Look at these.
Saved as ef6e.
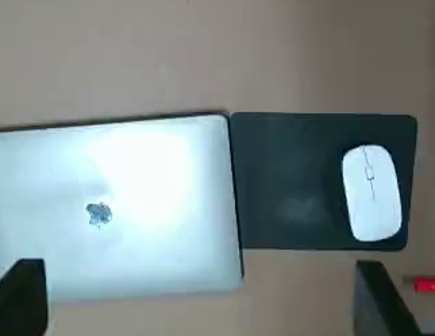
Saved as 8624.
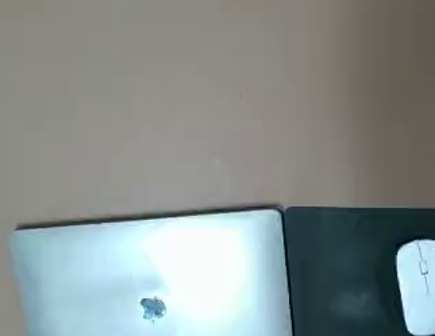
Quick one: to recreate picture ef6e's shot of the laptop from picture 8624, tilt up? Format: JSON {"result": "no"}
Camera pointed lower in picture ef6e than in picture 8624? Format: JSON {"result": "yes"}
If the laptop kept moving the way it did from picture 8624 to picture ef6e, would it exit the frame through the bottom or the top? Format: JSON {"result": "the top"}
